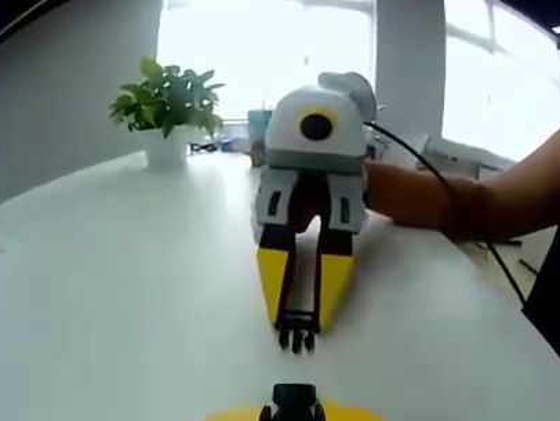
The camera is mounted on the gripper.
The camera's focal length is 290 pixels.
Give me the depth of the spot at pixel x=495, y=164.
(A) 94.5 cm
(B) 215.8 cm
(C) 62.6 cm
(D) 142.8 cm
B

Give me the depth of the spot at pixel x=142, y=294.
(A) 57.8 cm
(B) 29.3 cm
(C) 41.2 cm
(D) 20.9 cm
D

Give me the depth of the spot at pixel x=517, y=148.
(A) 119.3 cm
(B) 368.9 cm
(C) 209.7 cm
C

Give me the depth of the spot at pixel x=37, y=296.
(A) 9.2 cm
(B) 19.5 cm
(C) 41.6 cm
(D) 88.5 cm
B

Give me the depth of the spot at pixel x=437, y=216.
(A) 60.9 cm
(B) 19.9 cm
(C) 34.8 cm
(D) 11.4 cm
C

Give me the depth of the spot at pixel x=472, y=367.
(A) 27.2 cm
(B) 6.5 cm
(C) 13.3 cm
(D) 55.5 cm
C

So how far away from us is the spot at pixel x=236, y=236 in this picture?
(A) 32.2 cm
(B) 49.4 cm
A

